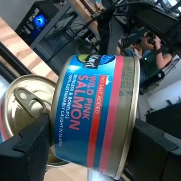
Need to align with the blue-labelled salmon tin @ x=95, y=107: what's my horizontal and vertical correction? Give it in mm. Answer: 4 millimetres right and 19 millimetres up.
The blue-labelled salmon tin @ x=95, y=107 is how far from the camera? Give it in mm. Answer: 84 millimetres.
